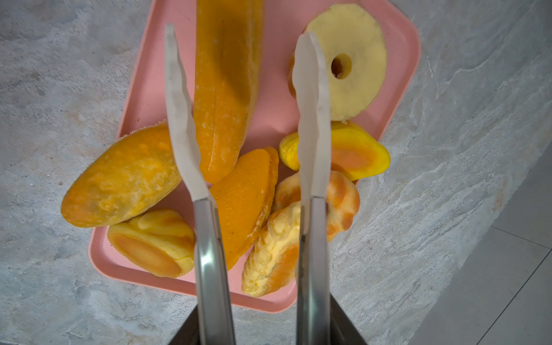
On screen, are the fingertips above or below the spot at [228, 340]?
above
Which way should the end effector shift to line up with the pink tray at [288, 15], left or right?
right
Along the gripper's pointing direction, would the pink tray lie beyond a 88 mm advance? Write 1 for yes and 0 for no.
1
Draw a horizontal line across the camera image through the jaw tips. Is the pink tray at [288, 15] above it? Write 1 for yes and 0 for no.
1
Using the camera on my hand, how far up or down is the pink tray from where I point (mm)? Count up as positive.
+145
